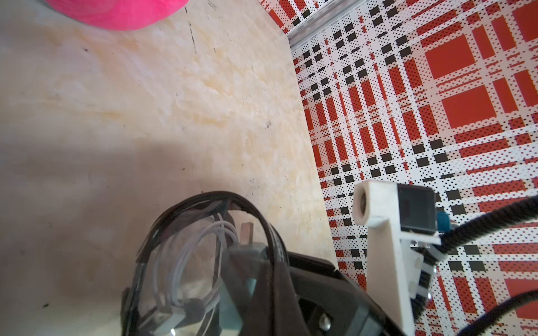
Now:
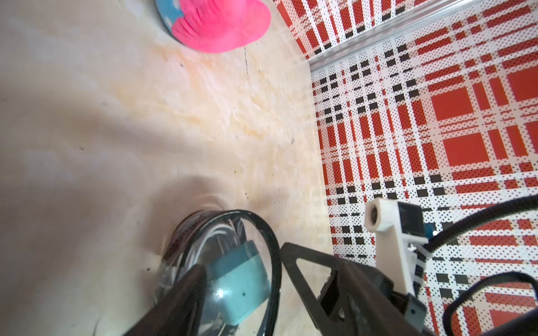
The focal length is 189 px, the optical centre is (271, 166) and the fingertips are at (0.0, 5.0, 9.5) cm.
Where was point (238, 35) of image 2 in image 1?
[153, 1]
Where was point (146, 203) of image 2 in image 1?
[36, 226]
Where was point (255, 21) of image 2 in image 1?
out of view
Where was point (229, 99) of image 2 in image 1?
[168, 85]
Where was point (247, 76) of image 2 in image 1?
[195, 56]
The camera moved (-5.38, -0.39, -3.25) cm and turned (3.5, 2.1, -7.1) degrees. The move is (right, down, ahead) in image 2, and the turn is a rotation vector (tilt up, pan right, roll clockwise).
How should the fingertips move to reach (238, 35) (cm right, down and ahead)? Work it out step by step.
Match in image 1: (153, 1)
Lens distortion: small
With the camera's turn undone = (153, 1) rotated by (-3.5, -2.1, 7.1) degrees = (170, 4)
Parallax in x = 170 - 238 = -68 px
Pixels from centre = 170 - 271 = -101 px
Depth = (focal length × move right - pixels from centre × move ahead) / parallax = (189 × (-5.38) - (-101) × (-3.25)) / (-68) = (-1016.82 - 328.25) / (-68) = -1345.07 / (-68) = 19.8 cm
Right of the camera ≈ -3.5 cm
Down from the camera ≈ -12.8 cm
Offset = (right, down, depth) - fingertips = (-3.5, -12.8, 19.8) - (0.0, 5.0, 9.5) = (-3.5, -17.8, 10.3) cm
Is that point where the fingertips would close? no
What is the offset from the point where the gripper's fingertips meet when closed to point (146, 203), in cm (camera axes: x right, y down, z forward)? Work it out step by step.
Match in image 1: (36, 226)
Lens distortion: small
With the camera's turn undone = (36, 226) rotated by (-3.5, -2.1, 7.1) degrees = (6, 210)
Parallax in x = 6 - 146 = -140 px
Pixels from centre = 6 - 271 = -265 px
Depth = (focal length × move right - pixels from centre × move ahead) / parallax = (189 × (-5.38) - (-265) × (-3.25)) / (-140) = (-1016.82 - 861.25) / (-140) = -1878.07 / (-140) = 13.4 cm
Right of the camera = (x - centre x) × depth / focal length = (146 - 271) × 13.4 / 189 = -8.9 cm
Down from the camera = (y - centre y) × depth / focal length = (203 - 166) × 13.4 / 189 = 2.6 cm
Offset = (right, down, depth) - fingertips = (-8.9, 2.6, 13.4) - (0.0, 5.0, 9.5) = (-8.9, -2.4, 3.9) cm
Is that point where the fingertips would close? no
